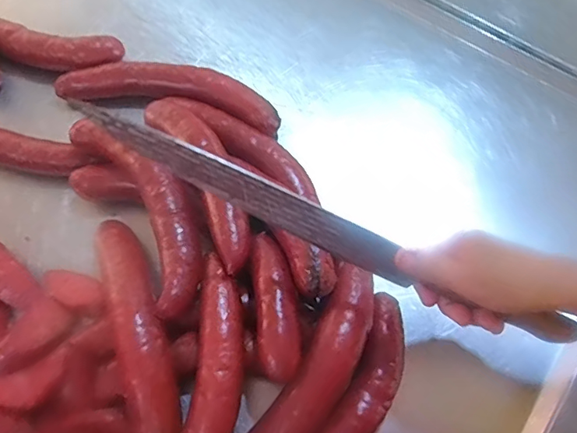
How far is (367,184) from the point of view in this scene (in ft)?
2.290

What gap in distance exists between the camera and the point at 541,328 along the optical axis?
1.239ft

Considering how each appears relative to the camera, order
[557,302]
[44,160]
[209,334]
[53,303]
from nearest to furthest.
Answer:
1. [557,302]
2. [209,334]
3. [53,303]
4. [44,160]

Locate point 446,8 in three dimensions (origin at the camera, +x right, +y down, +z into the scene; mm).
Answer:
(202, -264, 616)

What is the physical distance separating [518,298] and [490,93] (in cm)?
33.6

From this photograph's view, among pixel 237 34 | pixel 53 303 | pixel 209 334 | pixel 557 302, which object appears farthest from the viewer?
pixel 237 34

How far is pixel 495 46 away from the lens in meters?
0.599

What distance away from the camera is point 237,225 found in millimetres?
437

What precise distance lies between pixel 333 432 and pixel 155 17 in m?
0.543

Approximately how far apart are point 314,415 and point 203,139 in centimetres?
27.4

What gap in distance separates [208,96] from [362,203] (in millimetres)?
281

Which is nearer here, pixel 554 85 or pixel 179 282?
pixel 179 282

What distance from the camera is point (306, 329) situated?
44.0 centimetres

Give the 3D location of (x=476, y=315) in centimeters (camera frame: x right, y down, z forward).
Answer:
(14.4, 7.6, 37.0)

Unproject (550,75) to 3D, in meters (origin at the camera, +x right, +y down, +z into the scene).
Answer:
(0.317, -0.171, 0.581)

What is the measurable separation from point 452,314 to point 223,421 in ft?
0.662

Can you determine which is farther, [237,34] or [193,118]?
[237,34]

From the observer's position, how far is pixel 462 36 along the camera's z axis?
60.9cm

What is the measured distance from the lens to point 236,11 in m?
0.646

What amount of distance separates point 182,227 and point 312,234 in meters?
0.133

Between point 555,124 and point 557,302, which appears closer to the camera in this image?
point 557,302

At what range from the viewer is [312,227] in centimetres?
37.5

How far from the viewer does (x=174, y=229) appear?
44.6 cm
